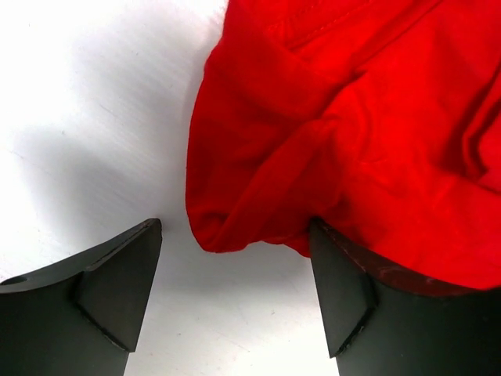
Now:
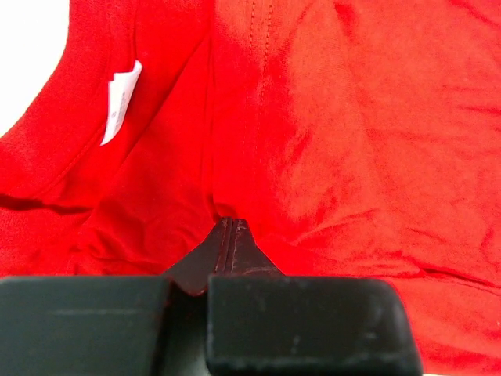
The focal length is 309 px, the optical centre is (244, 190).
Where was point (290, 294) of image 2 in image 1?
on the gripper
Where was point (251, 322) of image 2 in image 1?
on the gripper
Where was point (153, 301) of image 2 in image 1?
on the gripper
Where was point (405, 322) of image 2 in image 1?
on the gripper
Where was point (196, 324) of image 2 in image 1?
on the gripper
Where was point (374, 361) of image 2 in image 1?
on the gripper
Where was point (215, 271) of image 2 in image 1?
on the gripper
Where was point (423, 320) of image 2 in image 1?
out of view
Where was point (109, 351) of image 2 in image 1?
on the gripper
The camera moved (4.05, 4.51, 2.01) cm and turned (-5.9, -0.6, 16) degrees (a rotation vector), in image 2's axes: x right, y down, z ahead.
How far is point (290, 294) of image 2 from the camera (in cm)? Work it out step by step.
Same point in image 1: it moves with the camera, so can't triangulate
Depth by eye ≈ 3.4 cm
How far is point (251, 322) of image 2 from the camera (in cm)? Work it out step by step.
Same point in image 1: it moves with the camera, so can't triangulate
Depth by eye ≈ 3.2 cm
